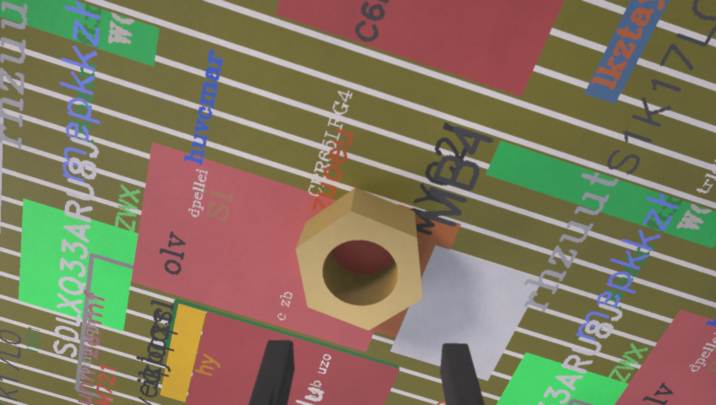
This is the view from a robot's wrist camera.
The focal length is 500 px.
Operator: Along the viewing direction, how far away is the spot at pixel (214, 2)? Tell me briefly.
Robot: The depth is 15.2 cm.
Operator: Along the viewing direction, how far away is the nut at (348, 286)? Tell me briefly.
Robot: The depth is 17.5 cm.
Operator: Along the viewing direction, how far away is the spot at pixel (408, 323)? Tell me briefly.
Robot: The depth is 19.2 cm.
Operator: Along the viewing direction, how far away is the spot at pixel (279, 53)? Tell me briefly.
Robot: The depth is 15.6 cm.
